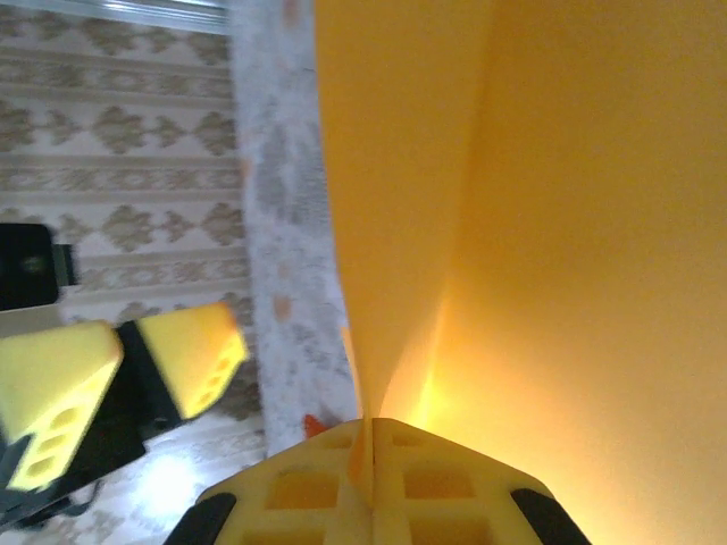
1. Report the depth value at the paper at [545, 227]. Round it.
6 inches
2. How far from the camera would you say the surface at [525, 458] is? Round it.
7 inches
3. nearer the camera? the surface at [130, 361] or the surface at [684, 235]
the surface at [684, 235]
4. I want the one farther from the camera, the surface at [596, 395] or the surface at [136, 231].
the surface at [136, 231]
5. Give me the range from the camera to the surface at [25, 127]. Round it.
23 inches
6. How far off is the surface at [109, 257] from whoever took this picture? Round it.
25 inches
